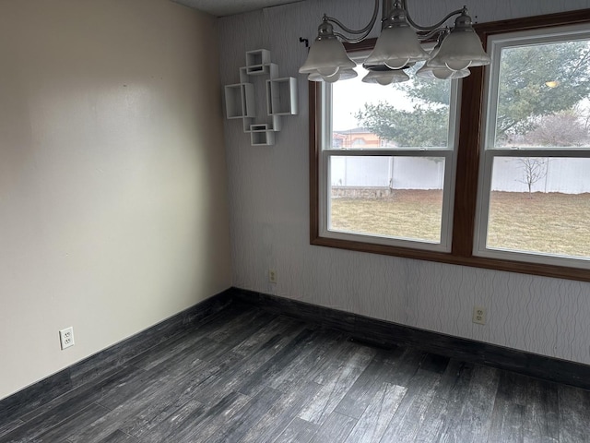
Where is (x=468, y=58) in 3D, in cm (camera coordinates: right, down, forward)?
(49, -46, 117)

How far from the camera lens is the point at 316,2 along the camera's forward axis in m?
2.85

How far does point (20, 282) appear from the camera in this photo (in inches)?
86.3

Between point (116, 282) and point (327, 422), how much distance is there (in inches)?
61.7

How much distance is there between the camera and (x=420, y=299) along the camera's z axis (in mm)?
2846

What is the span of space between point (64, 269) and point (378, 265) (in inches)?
79.2

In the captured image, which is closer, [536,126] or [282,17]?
[536,126]

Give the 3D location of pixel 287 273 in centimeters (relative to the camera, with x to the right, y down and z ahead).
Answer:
(-6, 43, 340)

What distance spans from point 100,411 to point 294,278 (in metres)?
1.63

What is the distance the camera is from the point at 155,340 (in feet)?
9.78

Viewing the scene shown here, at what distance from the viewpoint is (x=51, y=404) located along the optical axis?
7.62ft

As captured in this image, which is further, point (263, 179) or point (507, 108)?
point (263, 179)

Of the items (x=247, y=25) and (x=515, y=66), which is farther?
(x=247, y=25)

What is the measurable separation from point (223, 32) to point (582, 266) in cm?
295

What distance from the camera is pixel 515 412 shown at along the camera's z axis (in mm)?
2215

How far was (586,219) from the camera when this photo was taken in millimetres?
2318

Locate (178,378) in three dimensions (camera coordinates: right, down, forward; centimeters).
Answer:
(-72, 97, 257)

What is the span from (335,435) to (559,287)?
153 centimetres

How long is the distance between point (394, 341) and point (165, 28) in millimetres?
2720

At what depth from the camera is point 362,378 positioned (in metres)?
2.54

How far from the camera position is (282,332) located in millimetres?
3156
